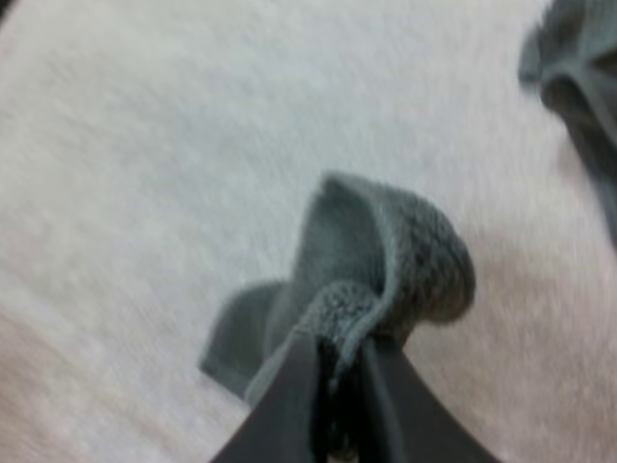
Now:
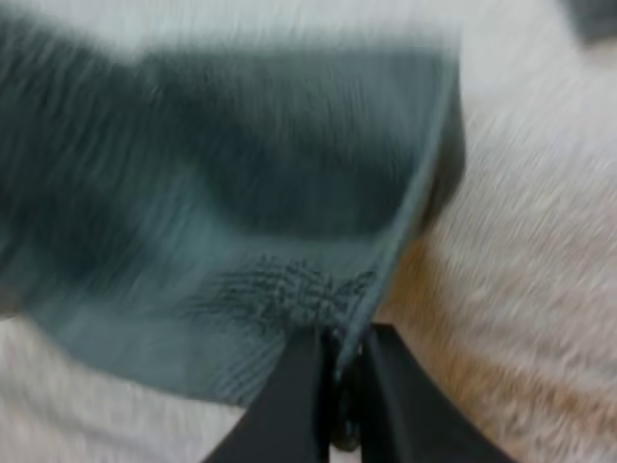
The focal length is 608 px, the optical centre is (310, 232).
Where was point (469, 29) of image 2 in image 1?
[539, 192]
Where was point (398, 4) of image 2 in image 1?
[479, 161]
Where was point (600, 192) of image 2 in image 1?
out of view
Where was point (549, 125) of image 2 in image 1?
[601, 290]
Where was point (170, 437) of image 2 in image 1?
out of view
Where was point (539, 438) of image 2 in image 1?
out of view
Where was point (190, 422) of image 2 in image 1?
out of view
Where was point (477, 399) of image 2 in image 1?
out of view
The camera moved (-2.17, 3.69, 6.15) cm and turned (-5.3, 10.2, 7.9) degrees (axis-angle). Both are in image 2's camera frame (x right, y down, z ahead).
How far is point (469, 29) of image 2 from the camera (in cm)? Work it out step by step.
In image 1: (539, 192)
Lens distortion: small
Corrected for the turn = (539, 192) rotated by (5.3, -10.2, -7.9) degrees = (413, 115)
Shift in y = 115 - 29 = 86 px
Pixels from centre = 115 - 232 = -117 px
Depth = (focal length · move down - pixels from centre · move ahead) / shift = (608 · 3.69 - (-117) · 6.15) / 86 = (2243.52 - (-719.55)) / 86 = 2963.07 / 86 = 34.5 cm
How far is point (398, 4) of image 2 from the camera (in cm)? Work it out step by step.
In image 1: (479, 161)
Lens distortion: small
Corrected for the turn = (479, 161) rotated by (5.3, -10.2, -7.9) degrees = (354, 91)
Shift in y = 91 - 4 = 87 px
Pixels from centre = 91 - 232 = -141 px
Depth = (focal length · move down - pixels from centre · move ahead) / shift = (608 · 3.69 - (-141) · 6.15) / 87 = (2243.52 - (-867.15)) / 87 = 3110.67 / 87 = 35.8 cm
